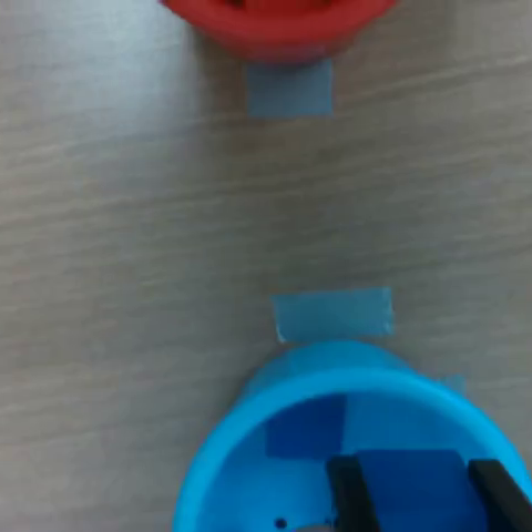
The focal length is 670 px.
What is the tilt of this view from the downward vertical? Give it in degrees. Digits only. 6
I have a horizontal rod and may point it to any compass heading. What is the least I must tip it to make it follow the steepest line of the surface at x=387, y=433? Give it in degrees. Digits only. 6
